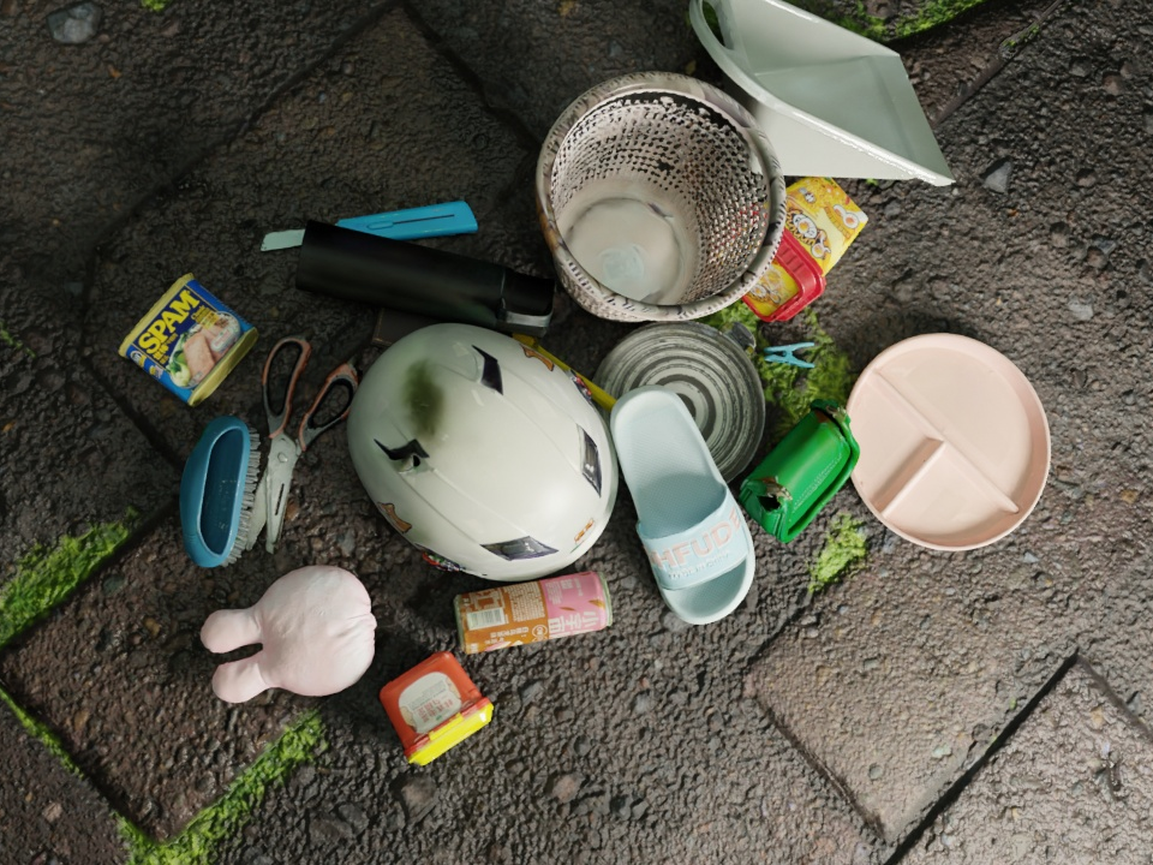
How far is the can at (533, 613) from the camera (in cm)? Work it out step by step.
Edge pixels: (457, 626), (610, 597)
Real span across the view ≈ 15.0 cm
Apparent span = √((610 − 457)² + (626 − 597)²) = 156 px
Focal length ≈ 1100 px
Depth = focal length × real span / apparent span = 1100 × 15.0 / 156 = 105.8 cm
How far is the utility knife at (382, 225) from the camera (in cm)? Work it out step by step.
Edge pixels: (261, 243), (475, 215)
Real span across the view ≈ 21.7 cm
Apparent span = √((475 − 261)² + (243 − 215)²) = 216 px
Depth = focal length × real span / apparent span = 1100 × 21.7 / 216 = 110.5 cm
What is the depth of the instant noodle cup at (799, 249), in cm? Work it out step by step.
Edge pixels: (839, 185), (755, 316)
Real span across the view ≈ 15.9 cm
Apparent span = √((839 − 755)² + (316 − 185)²) = 156 px
Depth = focal length × real span / apparent span = 1100 × 15.9 / 156 = 112.1 cm
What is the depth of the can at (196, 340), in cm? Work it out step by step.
Edge pixels: (222, 302), (156, 380)
Real span across the view ≈ 9.8 cm
Apparent span = √((222 − 156)² + (380 − 302)²) = 102 px
Depth = focal length × real span / apparent span = 1100 × 9.8 / 102 = 105.7 cm
